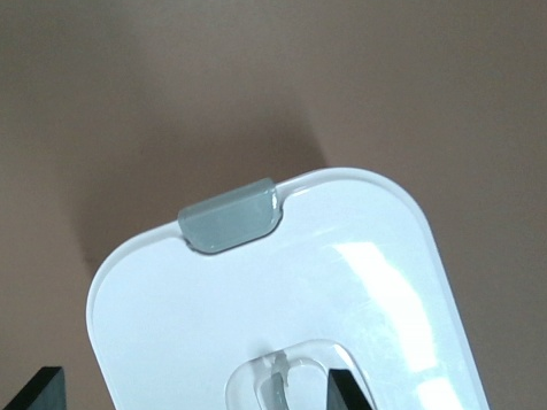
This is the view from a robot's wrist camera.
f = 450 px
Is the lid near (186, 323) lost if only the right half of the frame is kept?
Yes
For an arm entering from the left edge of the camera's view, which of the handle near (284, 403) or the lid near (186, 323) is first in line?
The lid
